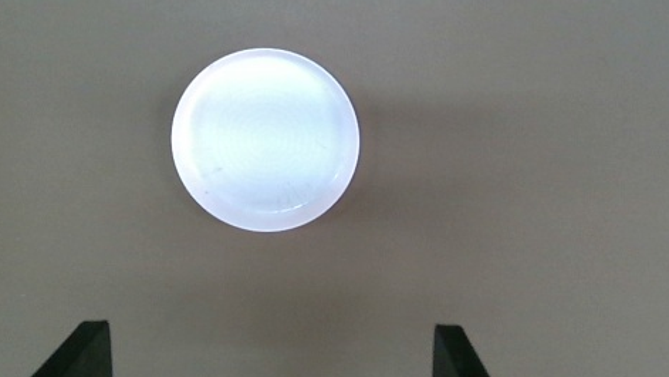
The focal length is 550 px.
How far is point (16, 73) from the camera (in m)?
0.547
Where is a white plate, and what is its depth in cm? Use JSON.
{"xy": [263, 131], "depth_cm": 55.5}
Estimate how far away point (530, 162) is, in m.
0.565
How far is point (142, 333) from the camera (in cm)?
60.3
